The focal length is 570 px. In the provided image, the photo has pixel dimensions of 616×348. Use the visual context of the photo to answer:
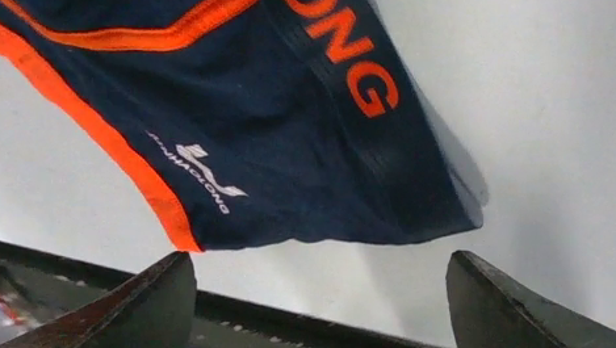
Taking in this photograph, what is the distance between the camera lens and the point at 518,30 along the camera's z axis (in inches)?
6.37

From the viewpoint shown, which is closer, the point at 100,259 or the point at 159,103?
the point at 159,103

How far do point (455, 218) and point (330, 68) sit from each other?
7.2 centimetres

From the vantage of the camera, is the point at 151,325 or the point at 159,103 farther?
the point at 159,103

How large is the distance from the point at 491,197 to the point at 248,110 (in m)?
0.10

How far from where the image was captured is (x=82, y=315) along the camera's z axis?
0.323ft

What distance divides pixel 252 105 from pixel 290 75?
0.02 m

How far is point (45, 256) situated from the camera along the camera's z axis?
51.5 centimetres

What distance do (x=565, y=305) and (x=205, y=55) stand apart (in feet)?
0.57

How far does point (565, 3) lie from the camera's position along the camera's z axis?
0.493 ft

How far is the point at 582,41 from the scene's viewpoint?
155mm

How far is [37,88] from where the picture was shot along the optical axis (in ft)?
0.95

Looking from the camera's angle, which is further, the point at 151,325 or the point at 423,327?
the point at 423,327

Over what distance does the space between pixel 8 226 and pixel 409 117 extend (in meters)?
0.42

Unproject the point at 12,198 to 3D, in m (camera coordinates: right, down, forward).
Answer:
(-0.227, 0.019, 0.439)

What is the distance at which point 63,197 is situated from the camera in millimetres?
392

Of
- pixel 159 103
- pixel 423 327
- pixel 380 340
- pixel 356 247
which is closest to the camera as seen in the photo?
pixel 159 103

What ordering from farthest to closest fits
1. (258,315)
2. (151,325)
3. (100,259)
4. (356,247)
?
1. (100,259)
2. (258,315)
3. (356,247)
4. (151,325)

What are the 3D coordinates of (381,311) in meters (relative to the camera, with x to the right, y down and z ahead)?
(0.039, 0.073, 0.297)

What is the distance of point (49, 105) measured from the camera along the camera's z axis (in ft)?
1.04

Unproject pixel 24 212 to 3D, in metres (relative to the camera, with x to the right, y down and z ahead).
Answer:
(-0.224, 0.030, 0.449)

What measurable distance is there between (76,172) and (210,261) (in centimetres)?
10.1

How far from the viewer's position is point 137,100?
9.63 inches
